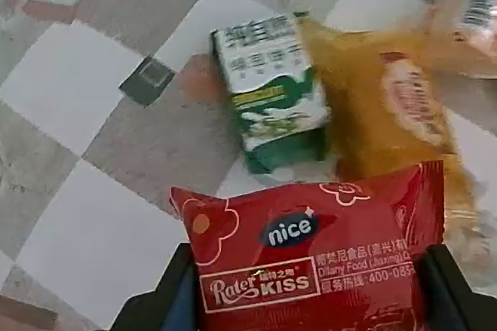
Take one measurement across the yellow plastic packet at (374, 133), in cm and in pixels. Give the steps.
Actual span: about 5.2 cm
Opposite edges: (335, 146), (443, 111)
Span in the image = sqrt((443 - 335)^2 + (146 - 111)^2) = 114 px
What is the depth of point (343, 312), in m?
0.097
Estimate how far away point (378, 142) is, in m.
0.193
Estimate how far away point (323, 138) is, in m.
0.212
